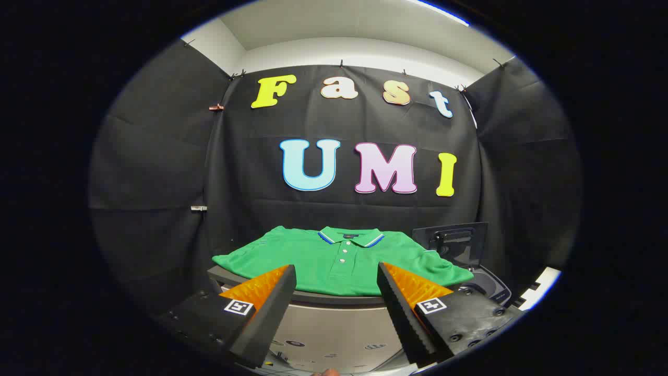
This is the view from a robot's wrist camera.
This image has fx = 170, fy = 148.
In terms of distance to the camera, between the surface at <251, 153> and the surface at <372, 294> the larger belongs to the surface at <251, 153>.
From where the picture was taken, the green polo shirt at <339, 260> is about 27.1 centimeters away.
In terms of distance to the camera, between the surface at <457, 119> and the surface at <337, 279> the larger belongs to the surface at <457, 119>.
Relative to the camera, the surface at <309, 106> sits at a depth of 88.6 centimeters.
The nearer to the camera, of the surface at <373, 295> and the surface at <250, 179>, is the surface at <373, 295>.
